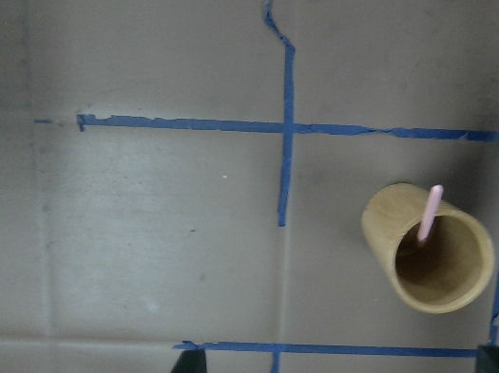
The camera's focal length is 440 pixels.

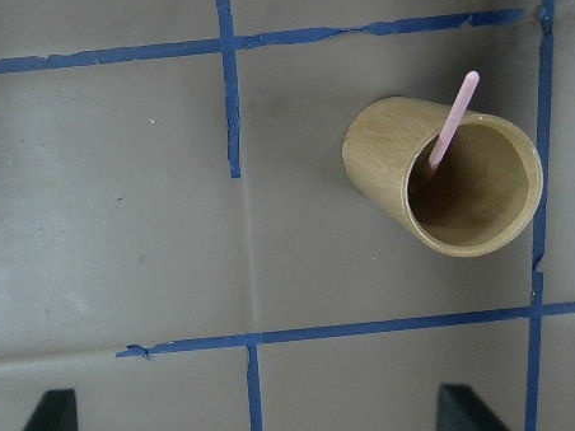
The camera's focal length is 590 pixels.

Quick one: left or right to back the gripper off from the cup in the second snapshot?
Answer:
Left.
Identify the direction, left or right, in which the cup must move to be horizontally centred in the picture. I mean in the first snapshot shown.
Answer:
Left.
